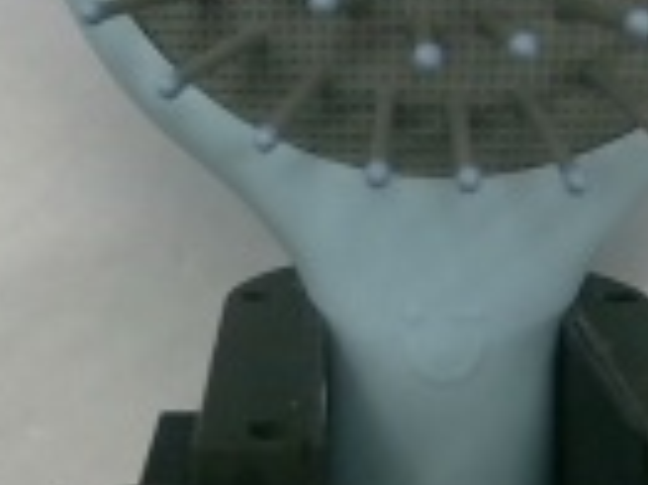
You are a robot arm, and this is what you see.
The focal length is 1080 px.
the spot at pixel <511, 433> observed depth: 8.8 cm.
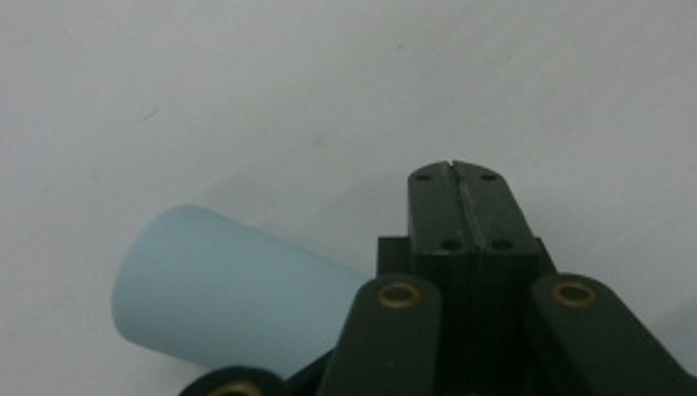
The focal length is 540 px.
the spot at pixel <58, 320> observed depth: 14.4 cm.
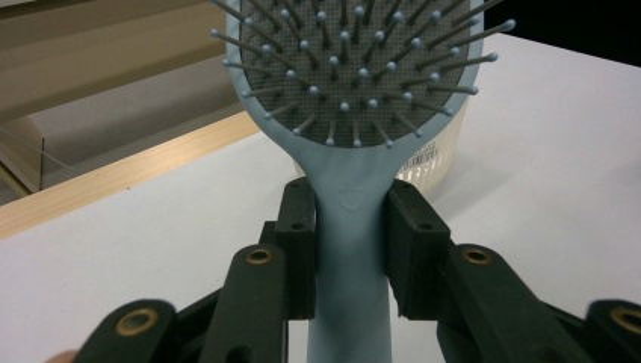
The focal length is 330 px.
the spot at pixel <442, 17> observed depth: 7.9 cm.
